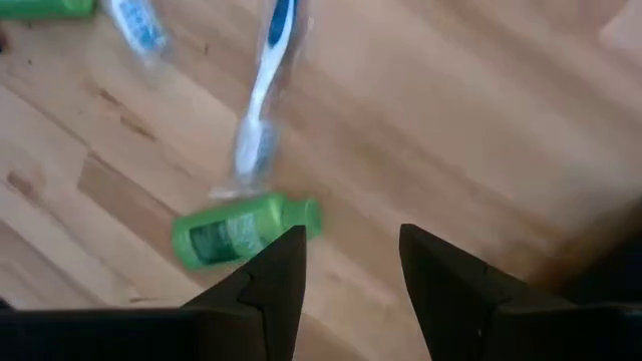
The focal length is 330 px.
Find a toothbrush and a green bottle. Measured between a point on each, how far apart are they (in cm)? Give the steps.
Toothbrush: pixel (257, 136), depth ≈ 18.2 cm
Green bottle: pixel (222, 235), depth ≈ 19.4 cm
Difference in the image plane ≈ 6.2 cm
Depth difference = 19.4 - 18.2 = 1.2 cm
Total distance = √(difference in the image plane² + depth difference²) = √(6.2² + 1.2²) = 6.3 cm
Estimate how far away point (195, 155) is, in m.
0.21
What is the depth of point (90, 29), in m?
0.21
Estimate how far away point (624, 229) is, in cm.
15.9
